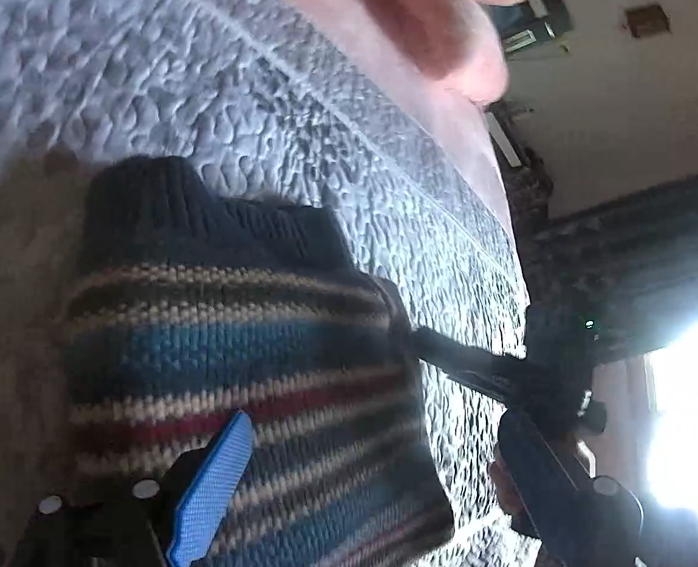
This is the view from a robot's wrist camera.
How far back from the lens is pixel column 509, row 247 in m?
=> 1.02 m or so.
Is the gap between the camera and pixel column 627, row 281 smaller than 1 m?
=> no
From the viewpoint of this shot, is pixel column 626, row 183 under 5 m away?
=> yes
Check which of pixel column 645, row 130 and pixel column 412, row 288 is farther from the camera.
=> It's pixel column 645, row 130.
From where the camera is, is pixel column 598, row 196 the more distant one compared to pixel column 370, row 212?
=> yes
